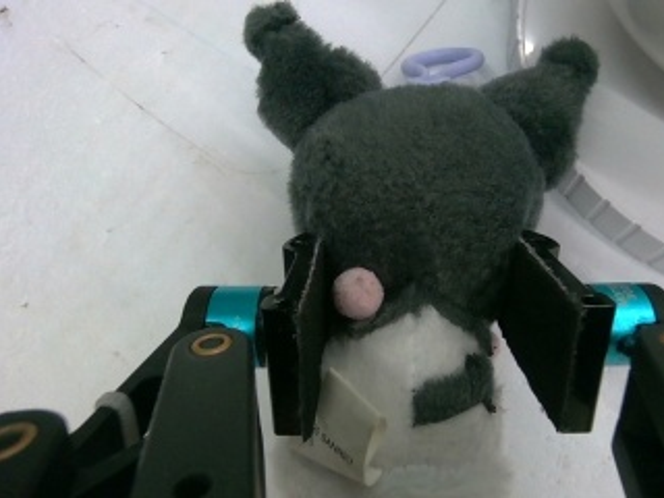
[request] Which is nearer to us in this shot, the point at (575, 75) or the point at (100, 260)? Reply in plain English.
[reply] The point at (575, 75) is closest.
[request] Distance from the point at (459, 46) to the point at (575, 75)? In centimeters, please. Reply in plain English.
[reply] My estimate is 7.3 cm.
[request] Check whether the point at (588, 262) lies at a greater depth than the point at (430, 389). True or false?
[reply] true
[request] Find which of the point at (459, 46) and the point at (534, 202) lies farther from the camera. Reply in plain English.
[reply] That's the point at (459, 46).
[request] Checking: how far is the point at (301, 111) from my camera right now? In centimeters, please. Reply in plain English.
[reply] Maybe 9.6 cm.
